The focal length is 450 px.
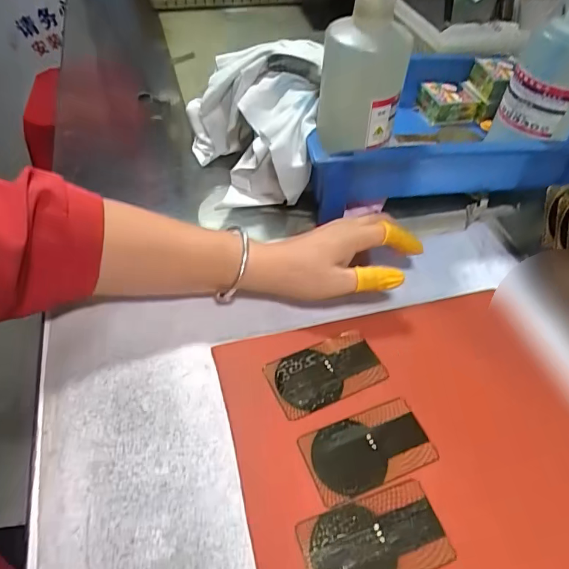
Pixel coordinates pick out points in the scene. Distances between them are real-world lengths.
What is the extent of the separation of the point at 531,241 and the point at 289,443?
32.0 centimetres

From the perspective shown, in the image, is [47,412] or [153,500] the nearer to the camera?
[153,500]

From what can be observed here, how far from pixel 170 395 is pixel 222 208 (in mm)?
215

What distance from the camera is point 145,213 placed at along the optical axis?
0.348m

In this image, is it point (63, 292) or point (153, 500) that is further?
point (63, 292)

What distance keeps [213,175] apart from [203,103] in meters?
0.084

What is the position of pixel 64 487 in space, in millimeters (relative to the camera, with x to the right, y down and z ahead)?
(-138, 127, 283)

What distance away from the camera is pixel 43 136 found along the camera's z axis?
48.00 inches

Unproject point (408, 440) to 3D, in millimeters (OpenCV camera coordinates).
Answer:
(85, 107, 311)

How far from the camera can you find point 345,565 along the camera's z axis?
0.260m

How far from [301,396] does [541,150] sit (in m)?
0.338

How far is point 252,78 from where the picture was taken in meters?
0.470

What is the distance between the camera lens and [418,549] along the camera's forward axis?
0.267 metres

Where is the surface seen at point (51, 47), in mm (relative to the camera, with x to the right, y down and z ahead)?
(-749, -760, 1453)

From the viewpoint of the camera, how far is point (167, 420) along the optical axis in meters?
0.317

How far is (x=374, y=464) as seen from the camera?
0.978 feet

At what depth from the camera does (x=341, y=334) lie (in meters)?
0.364

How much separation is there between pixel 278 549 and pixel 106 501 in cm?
11.0

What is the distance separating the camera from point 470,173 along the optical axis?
450mm

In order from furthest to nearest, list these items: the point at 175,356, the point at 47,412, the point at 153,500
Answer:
the point at 175,356 > the point at 47,412 > the point at 153,500

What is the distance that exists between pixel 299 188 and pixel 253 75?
0.136 meters

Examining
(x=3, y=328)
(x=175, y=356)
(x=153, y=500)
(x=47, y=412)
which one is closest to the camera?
(x=153, y=500)

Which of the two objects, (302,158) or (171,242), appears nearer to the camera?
(171,242)
